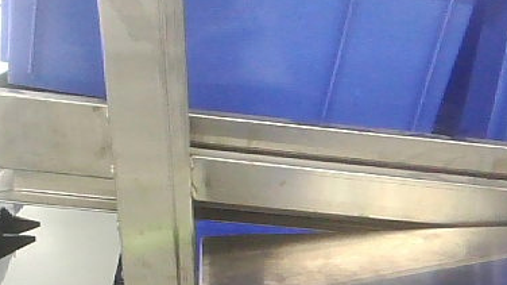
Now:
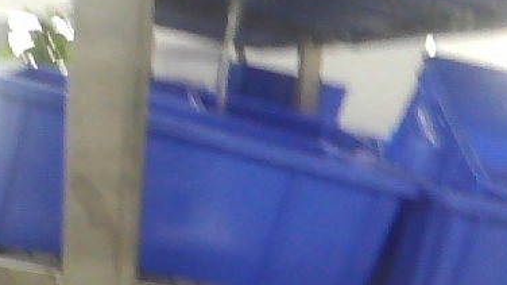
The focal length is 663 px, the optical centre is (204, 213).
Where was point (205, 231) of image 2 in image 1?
[258, 56]
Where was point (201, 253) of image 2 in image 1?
[255, 81]
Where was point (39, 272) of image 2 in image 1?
[83, 103]
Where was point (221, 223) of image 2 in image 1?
[275, 45]
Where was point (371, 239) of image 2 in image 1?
[445, 50]
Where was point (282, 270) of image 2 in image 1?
[346, 94]
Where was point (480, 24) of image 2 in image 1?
out of view
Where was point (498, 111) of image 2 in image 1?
out of view
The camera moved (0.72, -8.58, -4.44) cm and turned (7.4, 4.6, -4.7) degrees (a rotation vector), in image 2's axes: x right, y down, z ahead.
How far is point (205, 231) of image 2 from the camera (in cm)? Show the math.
In image 1: (258, 56)
Lens distortion: small
Corrected for the turn = (258, 56) rotated by (-7.4, -4.6, 4.7) degrees = (213, 147)
Disparity in y = 147 - 231 = -84 px
Pixels from centre = 147 - 213 = -66 px
Depth = (focal length * move down - pixels from centre * move ahead) / disparity = (663 * (-8.58) - (-66) * (-4.44)) / (-84) = (-5688.54 - 293.04) / (-84) = -5981.58 / (-84) = 71.2 cm
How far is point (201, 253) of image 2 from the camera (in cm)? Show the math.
In image 1: (255, 81)
Lens distortion: small
Corrected for the turn = (255, 81) rotated by (-7.4, -4.6, 4.7) degrees = (208, 171)
Disparity in y = 171 - 253 = -82 px
Pixels from centre = 171 - 213 = -42 px
Depth = (focal length * move down - pixels from centre * move ahead) / disparity = (663 * (-8.58) - (-42) * (-4.44)) / (-82) = (-5688.54 - 186.48) / (-82) = -5875.02 / (-82) = 71.6 cm
